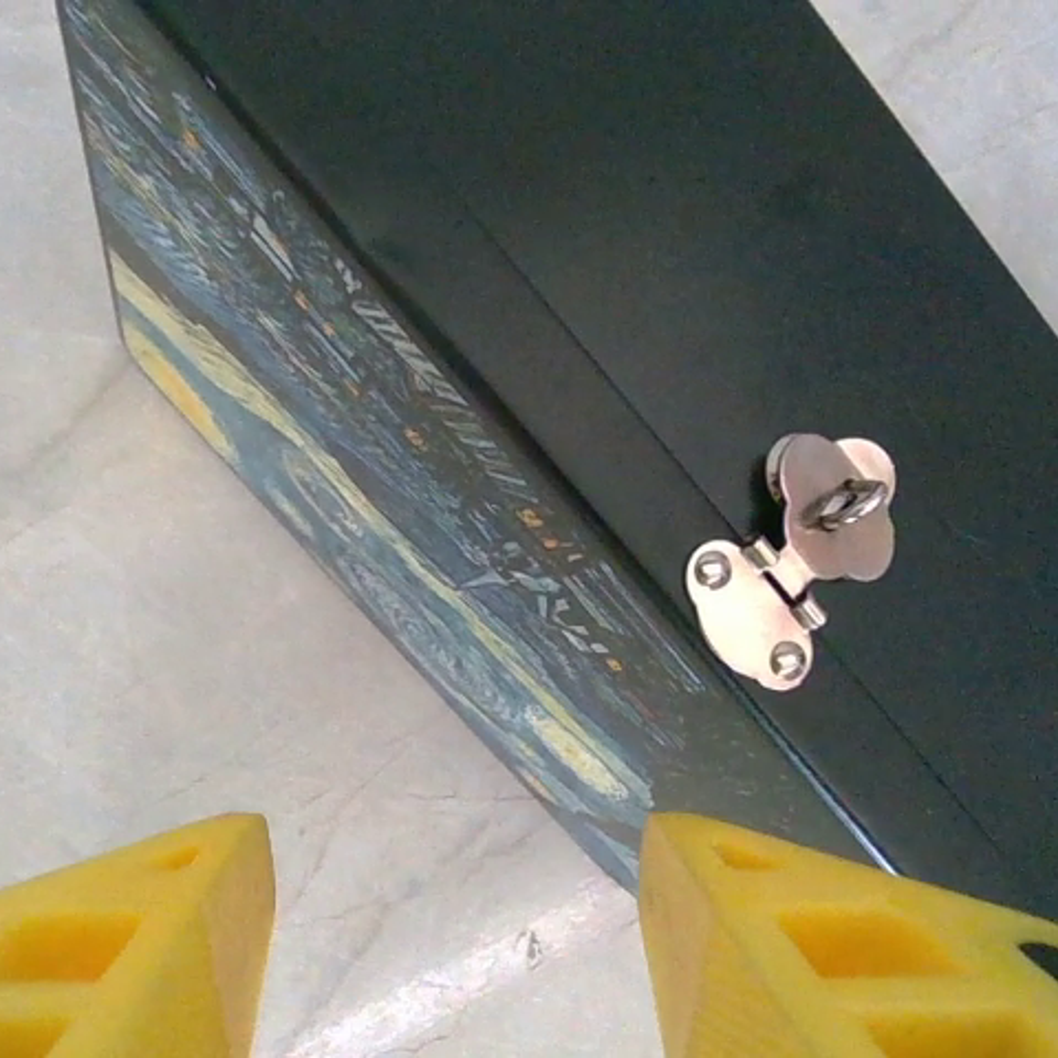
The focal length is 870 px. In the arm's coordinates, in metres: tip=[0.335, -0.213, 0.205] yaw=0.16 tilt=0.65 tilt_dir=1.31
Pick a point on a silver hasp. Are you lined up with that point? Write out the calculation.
Silver hasp: pixel (792, 563)
Spot straight below the gripper: (276, 720)
Error right in the image ~ 0.047 m
Error up in the image ~ 0.033 m
Image right, in the arm's axes = (cos(yaw), sin(yaw)) = (cos(0.16), sin(0.16)) = (0.987, 0.159)
Image up, in the arm's axes = (-sin(yaw), cos(yaw)) = (-0.159, 0.987)
Move = error right * image right + error up * image up = 0.047 * (0.987, 0.159) + 0.033 * (-0.159, 0.987) = (0.041, 0.040) m
Goal = tip + move = (0.335, -0.213) + (0.041, 0.040) = (0.376, -0.173) m
Distance to move = sqrt(0.041**2 + 0.040**2) = 0.057 m
Lined up (within 0.02 m)? 0.057 >= 0.02, so no
